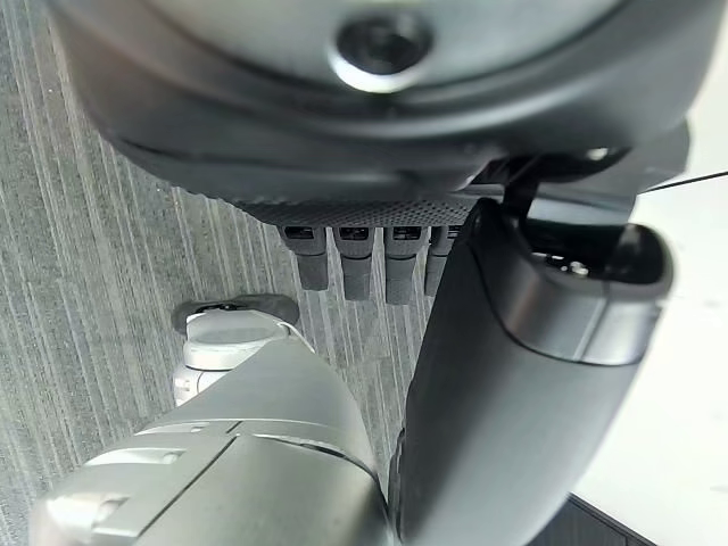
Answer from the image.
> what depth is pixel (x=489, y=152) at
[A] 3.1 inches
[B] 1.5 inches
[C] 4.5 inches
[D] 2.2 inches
[D]
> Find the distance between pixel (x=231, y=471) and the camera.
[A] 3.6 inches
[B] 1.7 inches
[A]
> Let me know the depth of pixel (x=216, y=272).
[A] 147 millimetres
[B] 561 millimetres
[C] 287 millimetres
[B]
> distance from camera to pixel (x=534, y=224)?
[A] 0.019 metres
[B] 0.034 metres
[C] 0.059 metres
[C]
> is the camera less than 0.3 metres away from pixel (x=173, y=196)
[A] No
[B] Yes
[A]
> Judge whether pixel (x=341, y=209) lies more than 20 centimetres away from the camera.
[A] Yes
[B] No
[B]
